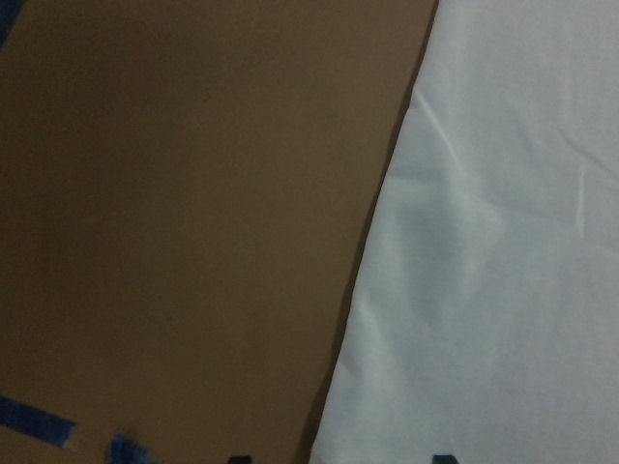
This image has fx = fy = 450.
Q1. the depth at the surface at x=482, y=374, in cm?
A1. 17.9 cm.

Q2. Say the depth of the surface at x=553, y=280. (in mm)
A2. 185 mm.

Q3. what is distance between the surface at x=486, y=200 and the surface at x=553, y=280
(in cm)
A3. 4.3 cm.

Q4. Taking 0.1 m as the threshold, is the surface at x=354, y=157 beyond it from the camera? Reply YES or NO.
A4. YES.

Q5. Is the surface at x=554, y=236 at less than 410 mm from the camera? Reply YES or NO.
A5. YES.

